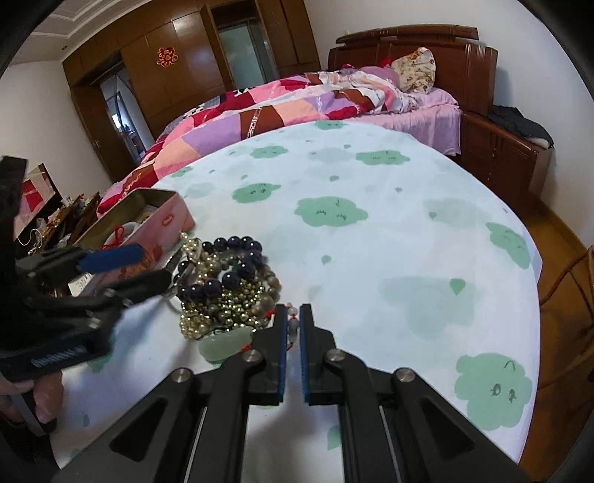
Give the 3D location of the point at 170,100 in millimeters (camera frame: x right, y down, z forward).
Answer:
(-1643, -2107, 2301)

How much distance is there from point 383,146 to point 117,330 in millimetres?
391

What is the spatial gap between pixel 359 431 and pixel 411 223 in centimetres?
17.1

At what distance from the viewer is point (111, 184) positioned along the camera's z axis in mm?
2539

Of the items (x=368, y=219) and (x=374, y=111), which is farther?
(x=374, y=111)

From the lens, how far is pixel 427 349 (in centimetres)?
10.2

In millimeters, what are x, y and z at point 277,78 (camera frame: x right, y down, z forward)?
(-172, -2434, 2491)

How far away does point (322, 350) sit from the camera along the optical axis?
0.279 feet

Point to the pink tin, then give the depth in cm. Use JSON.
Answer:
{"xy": [163, 219], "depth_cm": 22.3}

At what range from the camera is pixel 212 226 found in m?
0.248

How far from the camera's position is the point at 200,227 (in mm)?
252

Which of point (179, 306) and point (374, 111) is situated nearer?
point (179, 306)

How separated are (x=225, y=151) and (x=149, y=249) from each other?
0.947 feet

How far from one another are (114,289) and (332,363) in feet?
0.404

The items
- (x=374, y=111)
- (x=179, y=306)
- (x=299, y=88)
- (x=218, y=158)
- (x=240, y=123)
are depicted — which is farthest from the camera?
(x=299, y=88)

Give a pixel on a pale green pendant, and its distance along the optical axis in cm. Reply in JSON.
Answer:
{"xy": [222, 343], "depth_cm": 13.7}

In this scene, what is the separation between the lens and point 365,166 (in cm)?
25.1

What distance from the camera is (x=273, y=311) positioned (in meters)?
0.152

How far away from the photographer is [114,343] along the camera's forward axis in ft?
0.518
